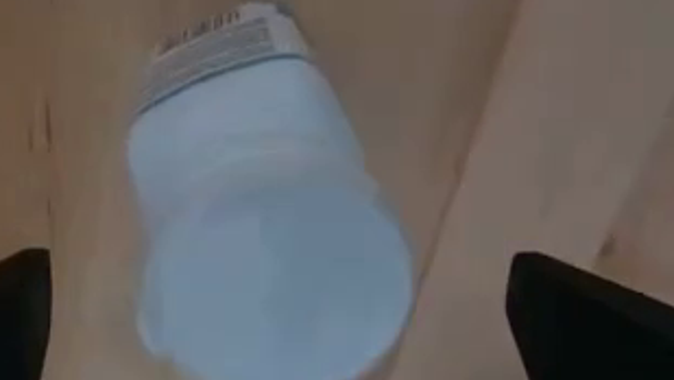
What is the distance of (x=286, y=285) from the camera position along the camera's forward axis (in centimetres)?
9.6

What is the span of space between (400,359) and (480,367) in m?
0.026

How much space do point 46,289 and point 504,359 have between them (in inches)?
6.22

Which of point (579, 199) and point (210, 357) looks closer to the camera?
point (210, 357)

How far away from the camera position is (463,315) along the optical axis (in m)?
0.214

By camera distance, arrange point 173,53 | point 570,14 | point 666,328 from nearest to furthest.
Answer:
point 666,328
point 173,53
point 570,14

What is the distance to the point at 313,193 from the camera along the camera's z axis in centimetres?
9.2

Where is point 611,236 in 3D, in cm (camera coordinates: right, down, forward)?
(7.5, 1.3, 21.0)

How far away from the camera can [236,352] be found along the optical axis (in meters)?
0.099

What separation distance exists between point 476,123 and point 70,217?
108 mm

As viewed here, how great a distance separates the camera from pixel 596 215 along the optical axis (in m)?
0.206

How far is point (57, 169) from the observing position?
0.566 ft

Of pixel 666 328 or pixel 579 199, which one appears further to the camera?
pixel 579 199

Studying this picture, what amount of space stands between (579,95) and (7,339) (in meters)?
0.152

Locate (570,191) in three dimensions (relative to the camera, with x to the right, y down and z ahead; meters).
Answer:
(0.061, 0.000, 0.201)

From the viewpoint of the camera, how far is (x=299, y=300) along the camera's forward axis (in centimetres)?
9.7

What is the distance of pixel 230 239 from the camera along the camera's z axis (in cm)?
9.3

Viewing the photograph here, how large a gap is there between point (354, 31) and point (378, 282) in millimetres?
88

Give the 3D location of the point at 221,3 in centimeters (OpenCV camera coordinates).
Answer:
(-2.7, -4.4, 16.2)

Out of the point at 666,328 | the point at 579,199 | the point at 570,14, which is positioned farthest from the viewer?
the point at 579,199

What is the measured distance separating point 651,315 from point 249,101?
6.0cm

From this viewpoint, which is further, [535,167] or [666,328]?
[535,167]

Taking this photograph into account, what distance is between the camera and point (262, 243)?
3.68 inches
